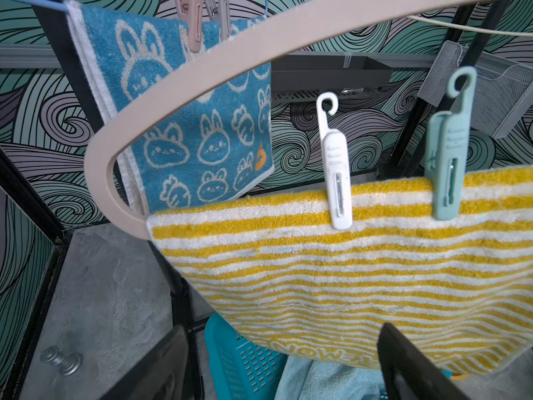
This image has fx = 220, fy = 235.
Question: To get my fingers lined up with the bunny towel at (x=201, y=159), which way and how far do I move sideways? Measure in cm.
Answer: 10.8 cm left

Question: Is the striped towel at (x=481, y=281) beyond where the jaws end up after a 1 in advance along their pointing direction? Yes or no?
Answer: yes

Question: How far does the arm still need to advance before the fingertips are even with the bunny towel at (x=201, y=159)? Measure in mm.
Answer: 228 mm

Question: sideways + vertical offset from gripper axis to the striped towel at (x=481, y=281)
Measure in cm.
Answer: 14.5 cm right; 3.2 cm down

